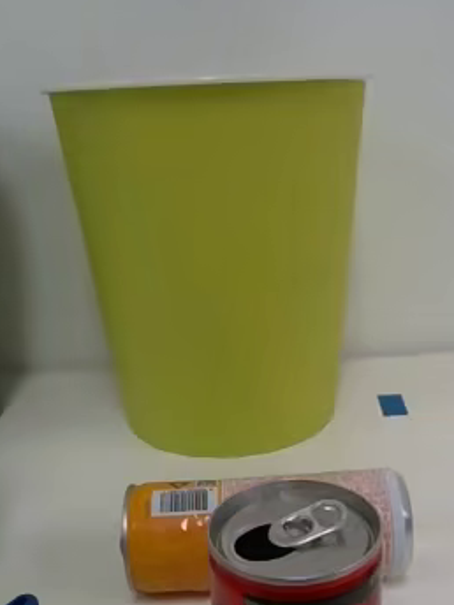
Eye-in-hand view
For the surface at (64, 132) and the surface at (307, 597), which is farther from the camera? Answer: the surface at (64, 132)
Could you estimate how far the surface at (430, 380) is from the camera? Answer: ~0.550 m
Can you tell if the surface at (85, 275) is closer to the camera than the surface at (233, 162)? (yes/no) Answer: no
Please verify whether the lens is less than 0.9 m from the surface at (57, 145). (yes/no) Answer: yes
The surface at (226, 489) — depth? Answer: ~0.314 m
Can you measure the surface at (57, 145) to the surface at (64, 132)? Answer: ~0.145 m
